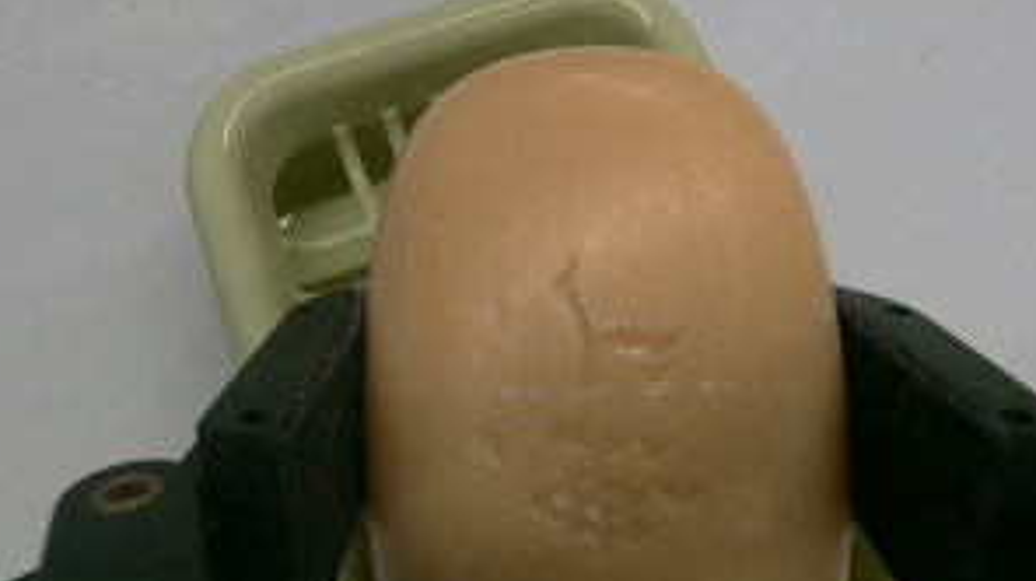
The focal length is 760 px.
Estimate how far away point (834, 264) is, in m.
0.149
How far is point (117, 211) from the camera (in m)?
0.144
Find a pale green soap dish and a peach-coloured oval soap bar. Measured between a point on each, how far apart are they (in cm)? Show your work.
Pale green soap dish: at (306, 124), depth ≈ 12.3 cm
Peach-coloured oval soap bar: at (603, 379), depth ≈ 7.4 cm
Difference in the image plane ≈ 5.6 cm
Depth difference = 12.3 - 7.4 = 4.9 cm
Straight-line distance = √(difference in the image plane² + depth difference²) = √(5.6² + 4.9²) = 7.4 cm
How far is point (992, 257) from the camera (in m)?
0.152
